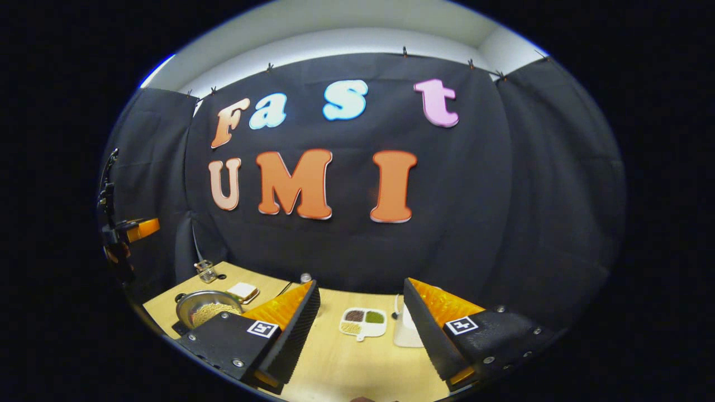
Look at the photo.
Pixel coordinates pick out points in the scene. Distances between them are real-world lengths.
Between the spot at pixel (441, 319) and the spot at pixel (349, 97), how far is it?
approximately 71.8 centimeters

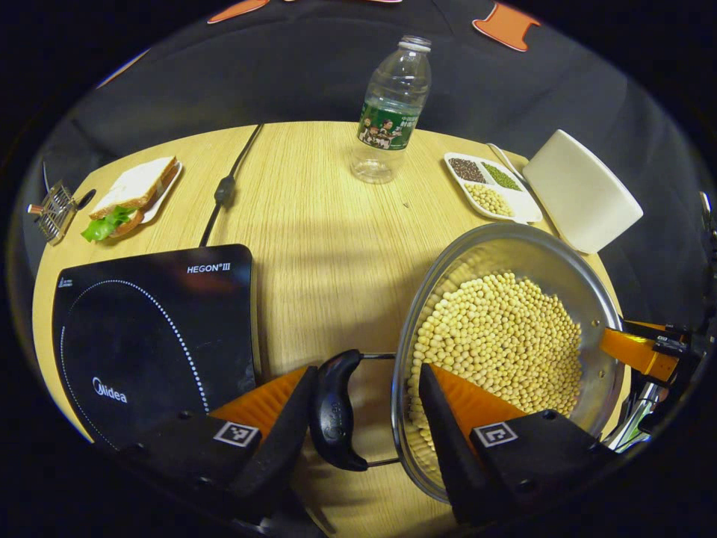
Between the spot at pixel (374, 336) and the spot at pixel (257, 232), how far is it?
approximately 16.4 centimeters

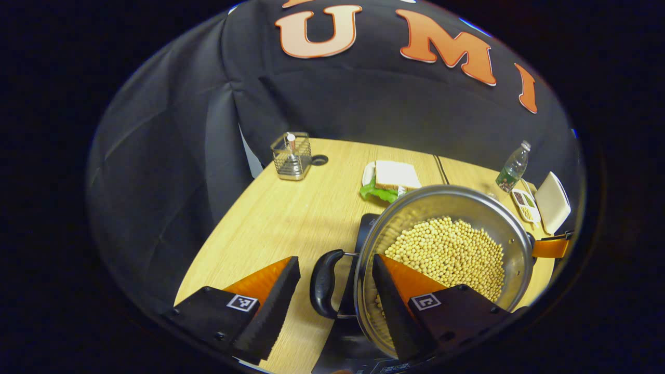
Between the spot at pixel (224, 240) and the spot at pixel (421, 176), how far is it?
approximately 55.7 centimeters

